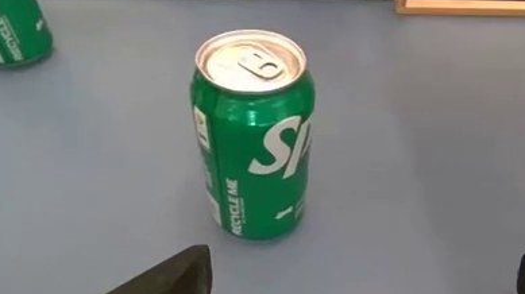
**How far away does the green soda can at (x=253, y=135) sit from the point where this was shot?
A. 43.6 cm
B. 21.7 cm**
B

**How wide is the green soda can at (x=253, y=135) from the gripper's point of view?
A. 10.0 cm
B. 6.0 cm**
B

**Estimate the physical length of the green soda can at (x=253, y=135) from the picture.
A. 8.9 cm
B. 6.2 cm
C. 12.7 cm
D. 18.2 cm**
C

